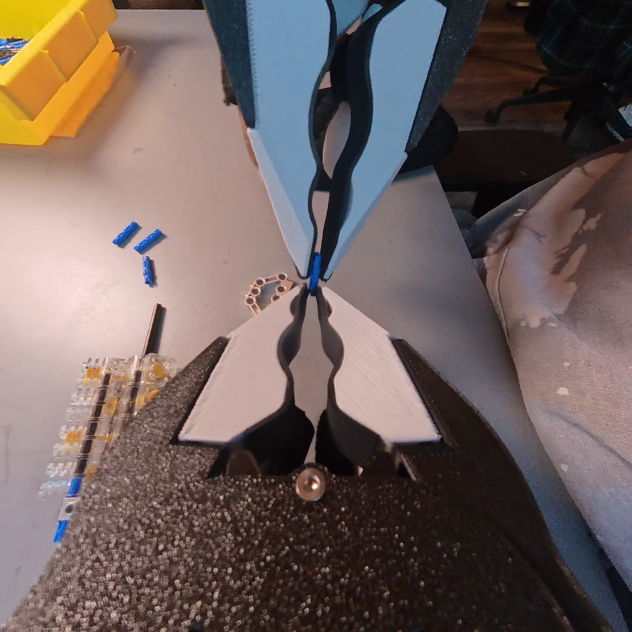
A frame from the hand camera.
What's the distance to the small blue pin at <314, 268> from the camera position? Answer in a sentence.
The small blue pin at <314, 268> sits 13.1 cm from the camera.
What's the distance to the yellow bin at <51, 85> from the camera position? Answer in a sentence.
The yellow bin at <51, 85> sits 23.4 cm from the camera.
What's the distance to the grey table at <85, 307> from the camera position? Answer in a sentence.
The grey table at <85, 307> sits 18.4 cm from the camera.
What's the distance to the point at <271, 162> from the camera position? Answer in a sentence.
The point at <271, 162> sits 9.7 cm from the camera.
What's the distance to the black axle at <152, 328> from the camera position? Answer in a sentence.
The black axle at <152, 328> sits 17.4 cm from the camera.
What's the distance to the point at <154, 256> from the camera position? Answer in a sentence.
The point at <154, 256> sits 20.4 cm from the camera.
